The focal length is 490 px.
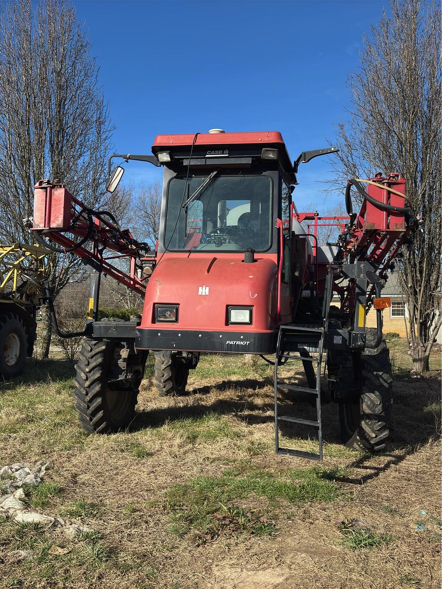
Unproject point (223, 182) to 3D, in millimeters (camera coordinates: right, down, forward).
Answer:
(28, -1189, 5172)

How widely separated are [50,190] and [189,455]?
2963 mm

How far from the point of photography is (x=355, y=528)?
3363 millimetres

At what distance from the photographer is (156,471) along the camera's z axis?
4434 mm

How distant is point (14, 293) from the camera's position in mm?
9266

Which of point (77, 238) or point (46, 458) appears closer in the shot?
point (46, 458)

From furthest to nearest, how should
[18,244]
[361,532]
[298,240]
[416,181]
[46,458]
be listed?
[416,181]
[18,244]
[298,240]
[46,458]
[361,532]

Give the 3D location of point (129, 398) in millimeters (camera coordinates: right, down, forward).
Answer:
(-1078, 1235, 5754)

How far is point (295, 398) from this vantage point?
799 centimetres

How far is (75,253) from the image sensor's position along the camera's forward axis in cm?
554

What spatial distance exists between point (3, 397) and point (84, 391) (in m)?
2.83

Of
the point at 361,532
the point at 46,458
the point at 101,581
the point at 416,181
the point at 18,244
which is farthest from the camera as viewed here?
the point at 416,181

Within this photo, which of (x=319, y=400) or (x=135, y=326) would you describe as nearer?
(x=319, y=400)

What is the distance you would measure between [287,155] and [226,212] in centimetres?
96

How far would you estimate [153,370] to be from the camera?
10.6 meters

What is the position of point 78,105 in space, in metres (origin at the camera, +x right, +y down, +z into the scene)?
(-3.32, -4.42, 11.35)

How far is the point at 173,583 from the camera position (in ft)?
8.94

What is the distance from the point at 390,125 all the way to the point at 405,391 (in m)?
6.12

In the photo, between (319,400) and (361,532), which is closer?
(361,532)

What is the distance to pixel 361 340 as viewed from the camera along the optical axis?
4.70 m

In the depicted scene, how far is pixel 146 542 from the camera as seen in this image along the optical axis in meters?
3.15

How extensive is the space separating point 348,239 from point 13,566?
466 cm

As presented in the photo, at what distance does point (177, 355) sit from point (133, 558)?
2.59 meters
